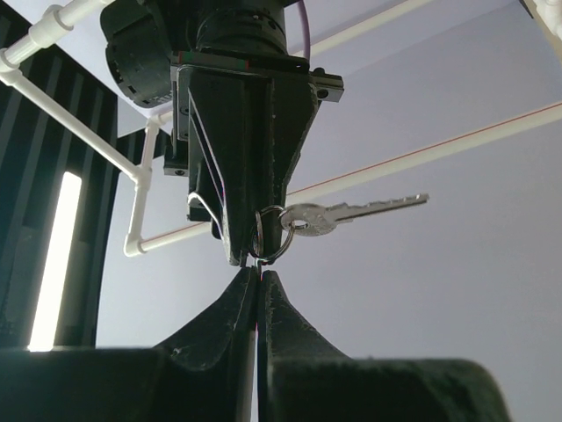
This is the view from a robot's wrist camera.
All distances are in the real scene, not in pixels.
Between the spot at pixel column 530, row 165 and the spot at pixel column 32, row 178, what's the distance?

2.277 m

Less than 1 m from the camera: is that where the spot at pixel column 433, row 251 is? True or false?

true

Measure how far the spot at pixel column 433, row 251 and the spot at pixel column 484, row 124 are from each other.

0.286 m

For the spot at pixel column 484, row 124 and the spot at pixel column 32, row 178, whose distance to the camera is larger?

the spot at pixel column 32, row 178

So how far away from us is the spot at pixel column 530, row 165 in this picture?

0.704 m

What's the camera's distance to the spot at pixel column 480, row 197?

0.724 m

